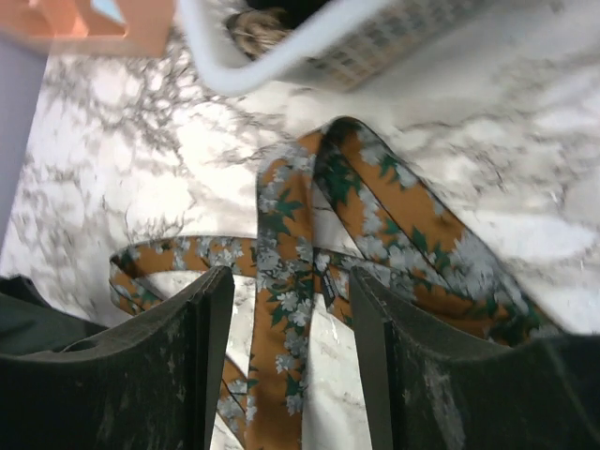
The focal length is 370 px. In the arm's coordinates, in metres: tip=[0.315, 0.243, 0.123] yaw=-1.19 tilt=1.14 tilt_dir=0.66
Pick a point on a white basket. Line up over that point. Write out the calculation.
White basket: at (351, 47)
Where the gripper would land: (382, 283)
Error right in the picture ≈ 0.015 m, after correcting for the viewing angle (in raw pixels, the point is left of the landing spot)
Error up in the picture ≈ 0.122 m
Picture right, in the arm's axes = (cos(yaw), sin(yaw)) = (cos(-1.19), sin(-1.19)) = (0.372, -0.928)
Picture up, in the arm's axes = (-sin(yaw), cos(yaw)) = (0.928, 0.372)
Move = error right × picture right + error up × picture up = 0.015 × (0.372, -0.928) + 0.122 × (0.928, 0.372) = (0.119, 0.031) m
Target = tip + move = (0.315, 0.243) + (0.119, 0.031) = (0.434, 0.274) m
Length of the move = √(0.119² + 0.031²) = 0.123 m
Lined up already (within 0.02 m)? 0.123 ≥ 0.02, so no
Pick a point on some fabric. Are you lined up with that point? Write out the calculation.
Fabric: at (419, 250)
Where the gripper would land: (382, 283)
Error right in the picture ≈ 0.025 m
Error up in the picture ≈ 0.018 m
Picture right, in the arm's axes = (cos(yaw), sin(yaw)) = (cos(-1.19), sin(-1.19)) = (0.372, -0.928)
Picture up, in the arm's axes = (-sin(yaw), cos(yaw)) = (0.928, 0.372)
Move = error right × picture right + error up × picture up = 0.025 × (0.372, -0.928) + 0.018 × (0.928, 0.372) = (0.026, -0.017) m
Target = tip + move = (0.315, 0.243) + (0.026, -0.017) = (0.341, 0.226) m
Length of the move = √(0.026² + (-0.017)²) = 0.031 m
Lined up (within 0.02 m)? 0.031 ≥ 0.02, so no
